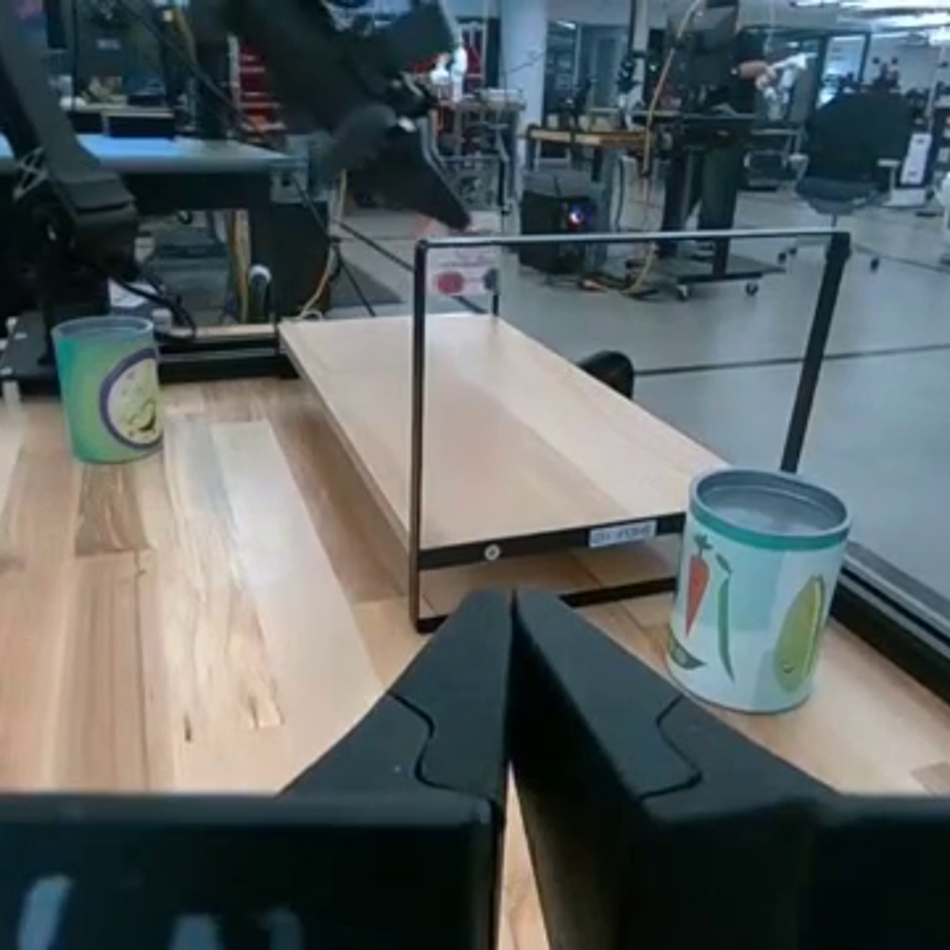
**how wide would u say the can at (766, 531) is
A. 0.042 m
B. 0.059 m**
B.

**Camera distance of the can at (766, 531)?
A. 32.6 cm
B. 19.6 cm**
A.

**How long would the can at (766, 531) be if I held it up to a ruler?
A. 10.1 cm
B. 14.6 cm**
A.

